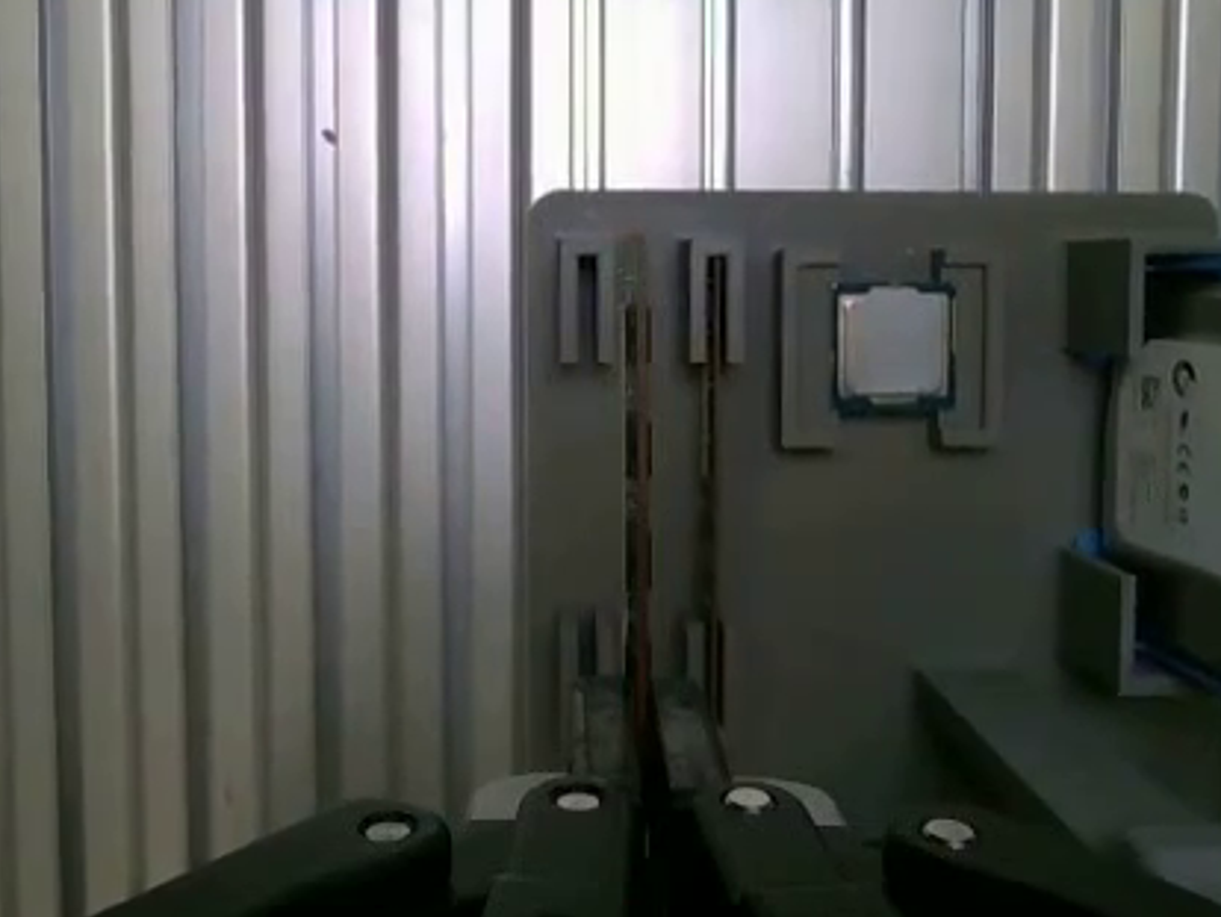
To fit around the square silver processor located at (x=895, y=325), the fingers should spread 0.033 metres.
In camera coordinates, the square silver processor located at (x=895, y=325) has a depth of 0.333 metres.
